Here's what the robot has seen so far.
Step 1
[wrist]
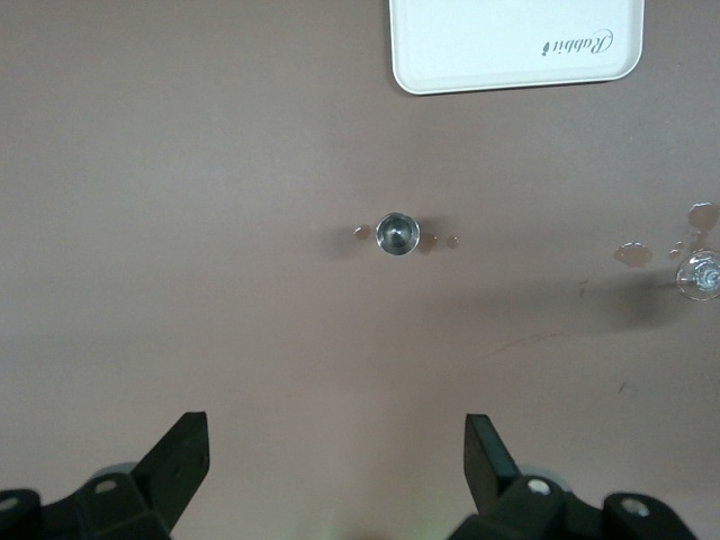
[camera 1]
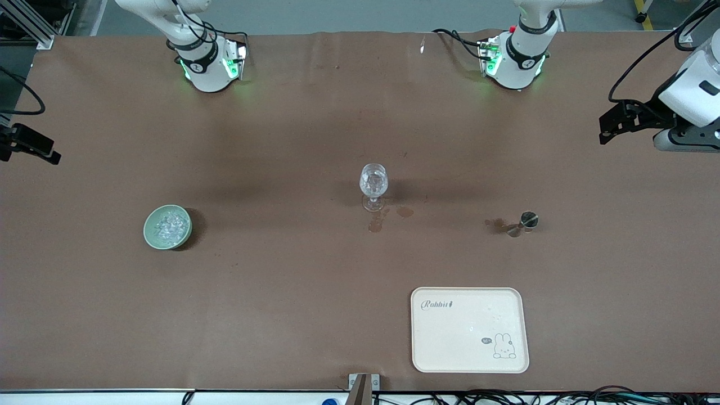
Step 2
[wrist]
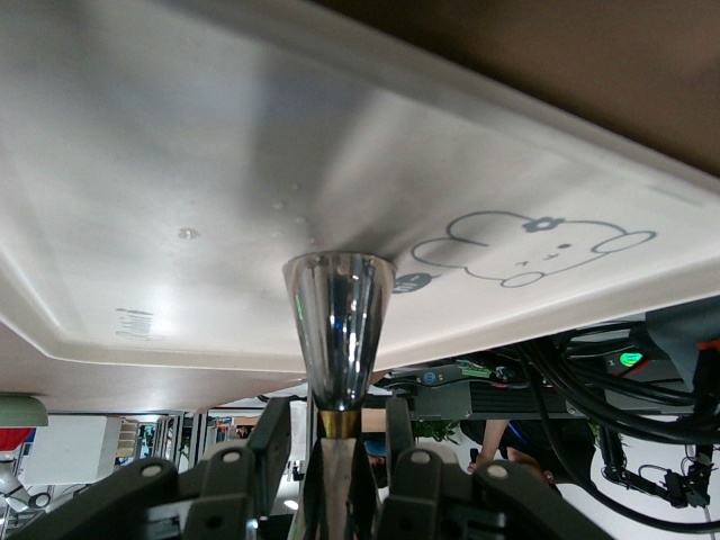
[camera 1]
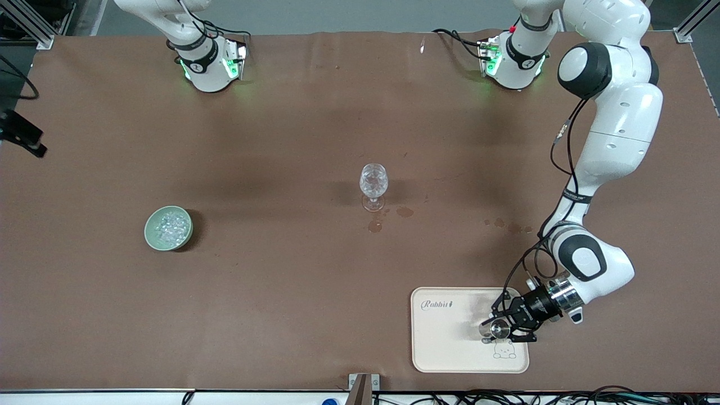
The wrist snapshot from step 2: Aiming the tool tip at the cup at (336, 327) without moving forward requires 0.2 centimeters right and 4.8 centimeters up.
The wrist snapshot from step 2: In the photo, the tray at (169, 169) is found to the left of the gripper.
